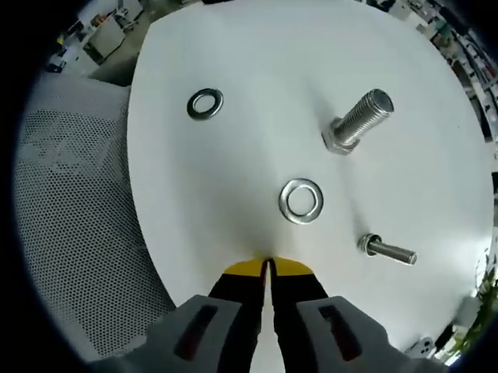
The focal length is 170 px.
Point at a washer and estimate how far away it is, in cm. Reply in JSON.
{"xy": [294, 184], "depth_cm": 13.2}
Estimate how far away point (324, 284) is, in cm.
12.2
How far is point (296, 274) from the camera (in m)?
0.087
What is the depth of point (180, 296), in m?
0.120
